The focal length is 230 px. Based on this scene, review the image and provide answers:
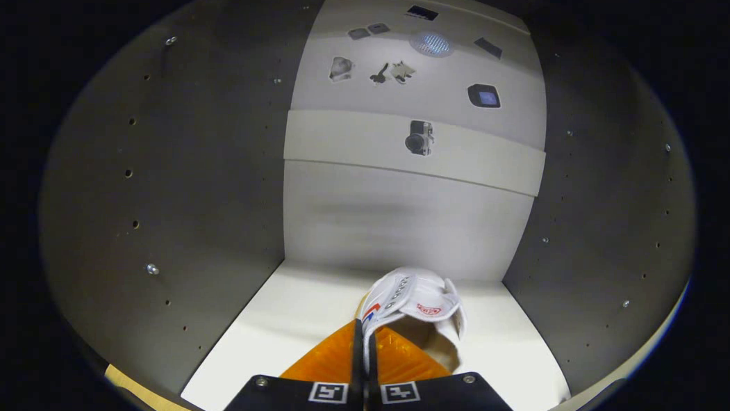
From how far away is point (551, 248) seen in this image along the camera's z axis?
0.194 m

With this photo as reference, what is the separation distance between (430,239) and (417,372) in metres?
0.215

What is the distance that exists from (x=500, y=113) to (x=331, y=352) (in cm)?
32.0

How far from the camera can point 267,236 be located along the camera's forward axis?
24.8cm

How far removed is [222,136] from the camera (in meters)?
0.145

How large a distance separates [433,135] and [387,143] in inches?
2.13

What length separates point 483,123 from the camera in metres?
0.233

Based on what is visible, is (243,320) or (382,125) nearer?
(243,320)

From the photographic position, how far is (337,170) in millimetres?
260

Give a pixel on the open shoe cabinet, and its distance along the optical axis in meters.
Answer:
[194,199], 0.126 meters

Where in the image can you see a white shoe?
[414, 304]

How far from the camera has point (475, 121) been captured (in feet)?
0.767

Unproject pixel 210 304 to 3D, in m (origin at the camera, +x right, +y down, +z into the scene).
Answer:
(-0.130, 0.090, 0.140)

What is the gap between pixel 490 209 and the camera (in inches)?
10.11

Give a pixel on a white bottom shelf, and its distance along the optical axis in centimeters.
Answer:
[285, 317], 19.1 centimeters

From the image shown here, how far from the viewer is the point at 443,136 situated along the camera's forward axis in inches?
9.50

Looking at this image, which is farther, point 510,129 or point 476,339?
point 510,129

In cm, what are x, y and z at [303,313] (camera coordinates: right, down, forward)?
(-6.3, 12.4, 20.2)

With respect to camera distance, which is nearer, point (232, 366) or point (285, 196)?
point (232, 366)

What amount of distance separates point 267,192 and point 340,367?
21.0 cm
